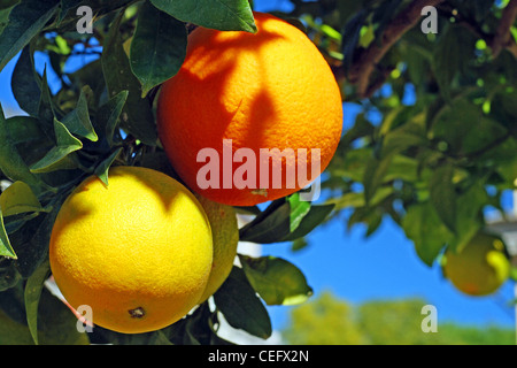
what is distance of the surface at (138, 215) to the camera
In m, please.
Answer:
Its depth is about 0.406 m.
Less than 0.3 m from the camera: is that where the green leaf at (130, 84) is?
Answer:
Nope.
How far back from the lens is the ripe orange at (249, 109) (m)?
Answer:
The ripe orange at (249, 109) sits about 0.412 m away.
